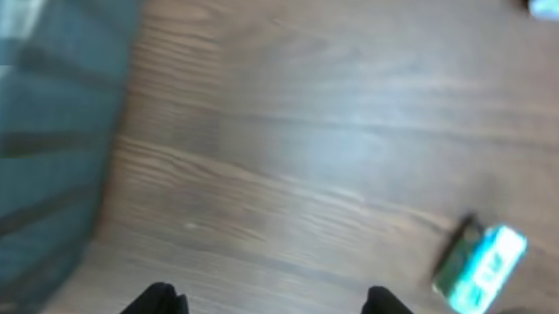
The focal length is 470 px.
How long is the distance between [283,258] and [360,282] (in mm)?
71

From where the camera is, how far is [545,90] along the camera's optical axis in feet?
1.362

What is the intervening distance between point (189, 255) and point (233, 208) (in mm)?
55

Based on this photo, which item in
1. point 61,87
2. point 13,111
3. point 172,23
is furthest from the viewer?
point 172,23

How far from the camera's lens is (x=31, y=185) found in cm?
20.8

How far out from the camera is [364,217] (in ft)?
1.360

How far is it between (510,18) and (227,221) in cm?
30.2

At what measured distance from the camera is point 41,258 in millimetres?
259

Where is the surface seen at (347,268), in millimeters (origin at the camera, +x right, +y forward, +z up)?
(58, 416, -97)

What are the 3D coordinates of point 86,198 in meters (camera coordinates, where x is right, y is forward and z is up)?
(-0.140, 0.341, -0.030)

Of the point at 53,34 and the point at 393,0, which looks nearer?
the point at 53,34

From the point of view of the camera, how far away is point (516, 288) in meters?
0.423

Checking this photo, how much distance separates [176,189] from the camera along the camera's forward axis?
0.406 metres

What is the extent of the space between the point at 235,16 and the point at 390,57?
0.139 meters

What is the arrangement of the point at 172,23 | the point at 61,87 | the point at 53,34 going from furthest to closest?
1. the point at 172,23
2. the point at 61,87
3. the point at 53,34

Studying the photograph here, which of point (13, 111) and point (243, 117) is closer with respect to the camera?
point (13, 111)

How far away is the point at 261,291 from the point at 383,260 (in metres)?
0.110

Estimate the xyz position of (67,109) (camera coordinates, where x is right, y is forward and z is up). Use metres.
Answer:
(-0.109, 0.238, 0.024)

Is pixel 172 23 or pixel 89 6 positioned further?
pixel 172 23

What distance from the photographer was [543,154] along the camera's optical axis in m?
0.418

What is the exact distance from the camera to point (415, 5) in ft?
1.335

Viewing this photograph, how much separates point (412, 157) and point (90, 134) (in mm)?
262

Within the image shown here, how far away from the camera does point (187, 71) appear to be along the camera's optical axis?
15.81 inches
